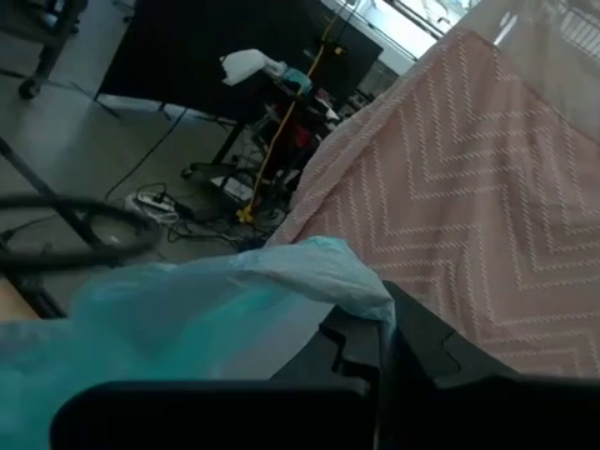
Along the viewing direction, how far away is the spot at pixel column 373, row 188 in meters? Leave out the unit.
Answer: 1.02
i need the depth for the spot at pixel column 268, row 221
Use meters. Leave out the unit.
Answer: 2.89
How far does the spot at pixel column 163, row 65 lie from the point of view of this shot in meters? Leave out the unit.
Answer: 3.14
